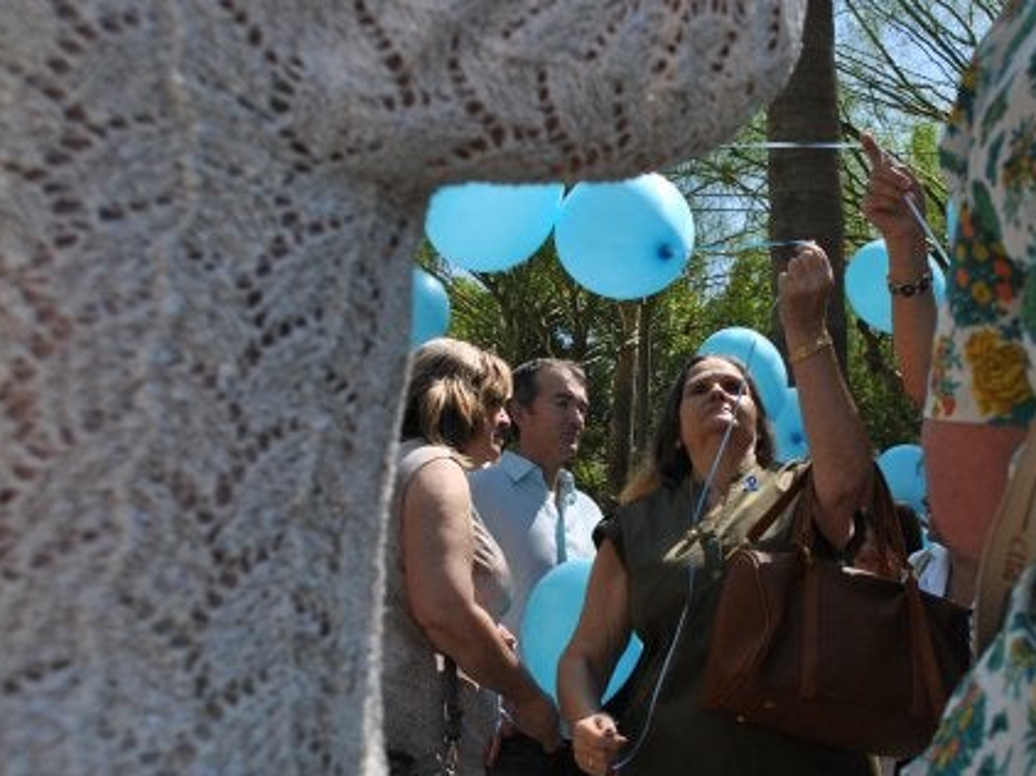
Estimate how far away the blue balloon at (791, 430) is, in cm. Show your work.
Edge pixels: (786, 389), (799, 462)
Physical span: about 28.2 cm
Span in pixels = sqrt((799 - 786)^2 + (462 - 389)^2) = 74 px
Focal length: about 1950 px
Distance from the camera = focal length * physical span / span in pixels = 1950 * 28.2 / 74 = 743.1 cm
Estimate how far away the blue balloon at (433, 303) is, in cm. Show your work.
Edge pixels: (420, 268), (417, 347)
Physical span: about 26.7 cm
Span in pixels = sqrt((420 - 417)^2 + (347 - 268)^2) = 79 px
Distance from the camera = focal length * physical span / span in pixels = 1950 * 26.7 / 79 = 659.1 cm
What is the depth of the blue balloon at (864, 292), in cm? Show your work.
Edge pixels: (872, 240), (879, 332)
Physical span: about 33.4 cm
Span in pixels = sqrt((879 - 872)^2 + (332 - 240)^2) = 92 px
Distance from the camera = focal length * physical span / span in pixels = 1950 * 33.4 / 92 = 707.9 cm
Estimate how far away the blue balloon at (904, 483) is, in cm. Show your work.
Edge pixels: (910, 443), (918, 513)
Physical span: about 28.2 cm
Span in pixels = sqrt((918 - 910)^2 + (513 - 443)^2) = 70 px
Distance from the camera = focal length * physical span / span in pixels = 1950 * 28.2 / 70 = 785.6 cm
